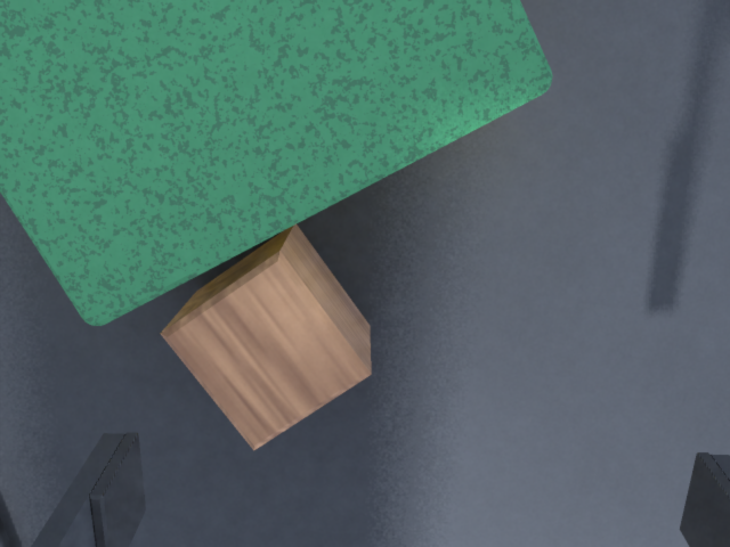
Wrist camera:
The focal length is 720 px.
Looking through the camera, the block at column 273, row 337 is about 133 mm away.
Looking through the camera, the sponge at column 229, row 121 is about 118 mm away.
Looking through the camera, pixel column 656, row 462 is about 176 mm away.
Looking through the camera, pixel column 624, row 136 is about 157 mm away.
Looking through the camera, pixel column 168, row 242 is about 123 mm away.
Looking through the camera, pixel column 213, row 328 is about 133 mm away.
